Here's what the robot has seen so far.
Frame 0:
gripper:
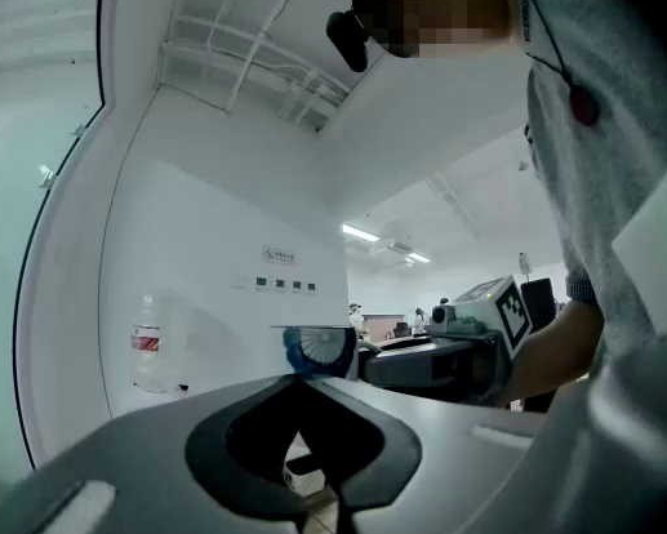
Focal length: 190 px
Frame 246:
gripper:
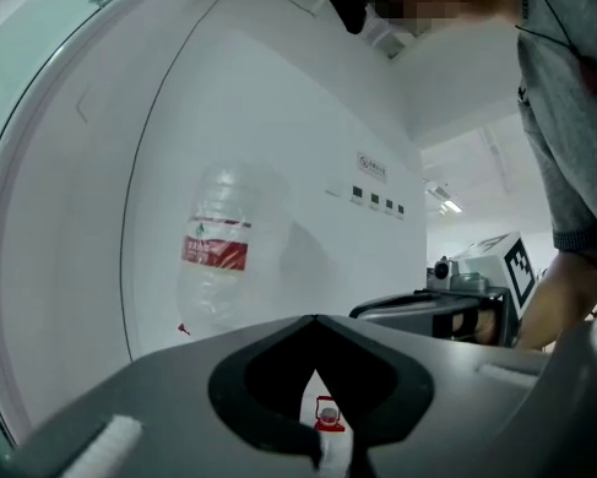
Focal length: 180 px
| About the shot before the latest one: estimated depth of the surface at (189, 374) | 0.73 metres |
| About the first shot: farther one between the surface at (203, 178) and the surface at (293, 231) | the surface at (293, 231) |
